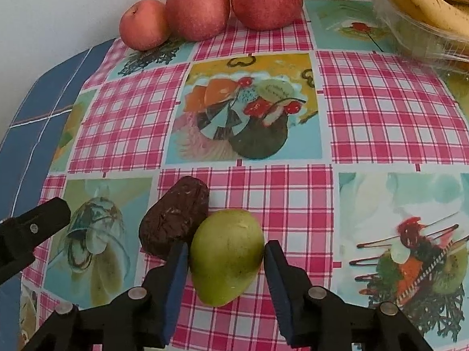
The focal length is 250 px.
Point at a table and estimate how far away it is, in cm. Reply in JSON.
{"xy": [401, 109], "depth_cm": 14.3}
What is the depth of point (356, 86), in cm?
16.3
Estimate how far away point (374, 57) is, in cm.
17.4
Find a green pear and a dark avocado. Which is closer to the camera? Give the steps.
Green pear: at (227, 257), depth ≈ 10.9 cm
Dark avocado: at (172, 219), depth ≈ 13.5 cm
Depths: 10.9 < 13.5
Closer: green pear
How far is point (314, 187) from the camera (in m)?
0.145
